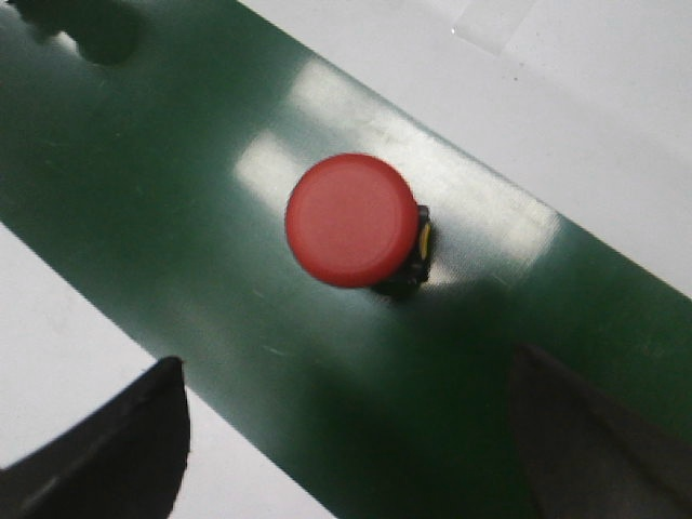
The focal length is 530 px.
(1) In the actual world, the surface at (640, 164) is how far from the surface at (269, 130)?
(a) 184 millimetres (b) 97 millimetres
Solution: a
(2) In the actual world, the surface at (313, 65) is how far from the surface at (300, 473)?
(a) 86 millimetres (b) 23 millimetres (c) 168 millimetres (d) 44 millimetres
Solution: c
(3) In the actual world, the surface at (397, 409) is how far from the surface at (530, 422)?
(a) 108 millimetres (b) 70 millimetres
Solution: a
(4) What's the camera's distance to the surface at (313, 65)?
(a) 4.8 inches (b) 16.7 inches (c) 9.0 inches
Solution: c
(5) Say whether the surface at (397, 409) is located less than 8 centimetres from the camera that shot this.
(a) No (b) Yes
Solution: a
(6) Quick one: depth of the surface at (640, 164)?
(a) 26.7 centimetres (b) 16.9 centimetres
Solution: a
